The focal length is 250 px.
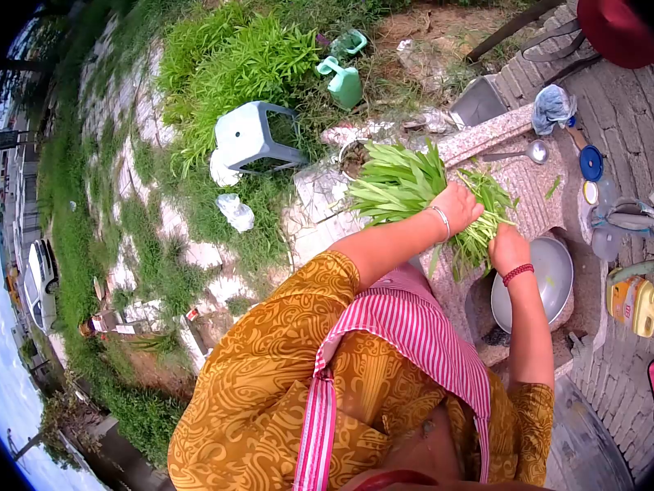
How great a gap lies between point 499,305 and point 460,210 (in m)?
0.374

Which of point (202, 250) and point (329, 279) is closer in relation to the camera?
point (329, 279)

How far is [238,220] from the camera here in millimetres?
1419

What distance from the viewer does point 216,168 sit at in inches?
54.29

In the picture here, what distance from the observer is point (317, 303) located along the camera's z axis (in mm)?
237

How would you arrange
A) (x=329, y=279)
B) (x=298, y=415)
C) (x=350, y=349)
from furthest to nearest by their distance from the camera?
(x=329, y=279), (x=350, y=349), (x=298, y=415)

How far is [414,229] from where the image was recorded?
1.164 ft

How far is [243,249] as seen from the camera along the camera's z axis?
1540mm

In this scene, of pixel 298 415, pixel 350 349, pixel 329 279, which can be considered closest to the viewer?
pixel 298 415

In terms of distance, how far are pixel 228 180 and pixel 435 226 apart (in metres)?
1.295

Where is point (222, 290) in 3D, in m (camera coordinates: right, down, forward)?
(-0.770, 0.328, 1.703)

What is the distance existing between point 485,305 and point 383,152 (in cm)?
55.9

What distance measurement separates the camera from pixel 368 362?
19.5 centimetres

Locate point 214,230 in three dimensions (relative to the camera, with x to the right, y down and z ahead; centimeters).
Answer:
(-75.1, -9.8, 154.9)

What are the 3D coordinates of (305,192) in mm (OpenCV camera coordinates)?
(-117, -283, 1320)

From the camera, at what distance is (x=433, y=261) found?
1.590 feet

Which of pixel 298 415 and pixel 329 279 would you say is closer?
pixel 298 415

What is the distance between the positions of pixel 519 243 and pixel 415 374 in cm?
34.3

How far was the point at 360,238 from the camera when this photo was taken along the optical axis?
0.318m

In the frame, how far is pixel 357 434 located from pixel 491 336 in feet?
2.383

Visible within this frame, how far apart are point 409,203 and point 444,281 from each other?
192 millimetres

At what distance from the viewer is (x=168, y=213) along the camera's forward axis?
1.735 meters

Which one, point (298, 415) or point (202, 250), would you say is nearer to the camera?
point (298, 415)
